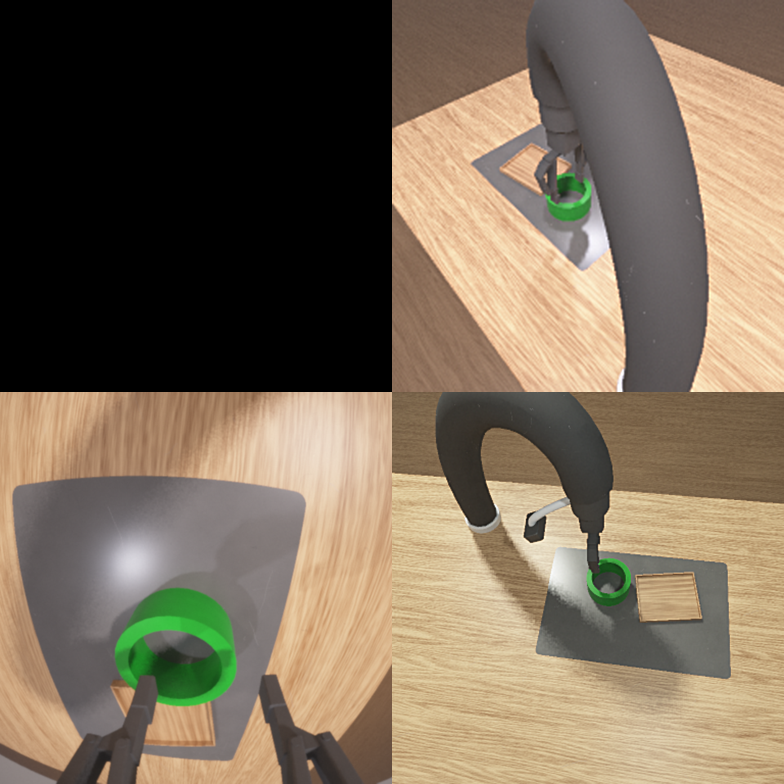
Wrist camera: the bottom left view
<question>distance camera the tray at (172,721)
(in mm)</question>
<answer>282 mm</answer>
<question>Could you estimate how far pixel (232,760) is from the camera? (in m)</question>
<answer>0.335 m</answer>
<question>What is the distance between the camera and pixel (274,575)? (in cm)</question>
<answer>19.6 cm</answer>
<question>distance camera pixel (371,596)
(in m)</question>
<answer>0.198 m</answer>
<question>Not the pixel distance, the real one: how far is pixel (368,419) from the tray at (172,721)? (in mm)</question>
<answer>401 mm</answer>
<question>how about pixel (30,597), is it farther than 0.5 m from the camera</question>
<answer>No</answer>
